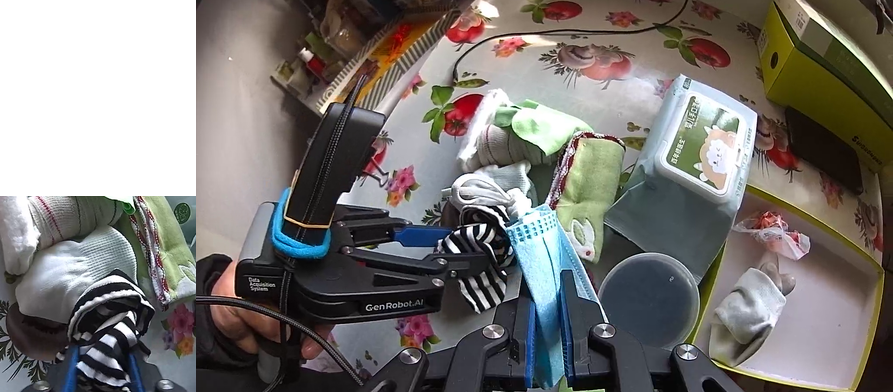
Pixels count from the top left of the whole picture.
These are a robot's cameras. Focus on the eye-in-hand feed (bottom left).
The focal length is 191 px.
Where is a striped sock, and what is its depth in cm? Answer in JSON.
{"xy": [112, 334], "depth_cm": 10.8}
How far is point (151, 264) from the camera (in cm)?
14.3
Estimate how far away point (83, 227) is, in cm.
13.6
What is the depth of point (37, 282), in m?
0.122
